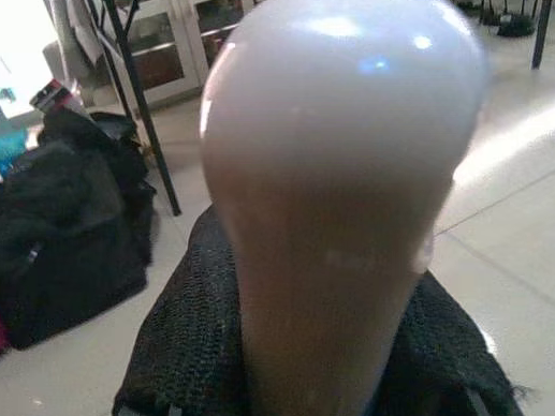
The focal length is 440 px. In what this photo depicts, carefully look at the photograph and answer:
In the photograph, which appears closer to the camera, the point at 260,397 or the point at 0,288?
the point at 260,397

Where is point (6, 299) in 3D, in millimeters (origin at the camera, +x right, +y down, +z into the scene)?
(-544, 185, 862)

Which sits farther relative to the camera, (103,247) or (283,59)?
(103,247)

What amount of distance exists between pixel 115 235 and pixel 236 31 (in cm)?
94.0

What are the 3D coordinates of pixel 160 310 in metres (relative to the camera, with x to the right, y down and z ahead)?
(-0.017, 0.015, 0.065)

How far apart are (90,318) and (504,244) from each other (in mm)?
920

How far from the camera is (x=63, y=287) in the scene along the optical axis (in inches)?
35.68

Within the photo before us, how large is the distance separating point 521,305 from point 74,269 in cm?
88.0

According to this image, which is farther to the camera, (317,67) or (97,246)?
(97,246)

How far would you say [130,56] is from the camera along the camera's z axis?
3.250 feet

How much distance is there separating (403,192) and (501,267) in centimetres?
97.5

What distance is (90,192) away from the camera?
3.265 ft

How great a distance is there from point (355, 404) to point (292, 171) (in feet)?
0.10

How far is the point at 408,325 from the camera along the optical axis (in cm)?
6.2

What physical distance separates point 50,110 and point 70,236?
0.57 m

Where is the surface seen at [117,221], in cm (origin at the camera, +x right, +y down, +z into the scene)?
(-34.1, 2.9, 92.3)

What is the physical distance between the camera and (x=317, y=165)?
0.182 feet

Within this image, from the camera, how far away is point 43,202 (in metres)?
0.89

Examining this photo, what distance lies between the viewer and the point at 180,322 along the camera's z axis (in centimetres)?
6.0

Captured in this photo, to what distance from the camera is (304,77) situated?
53 mm

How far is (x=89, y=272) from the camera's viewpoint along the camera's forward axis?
92.5cm
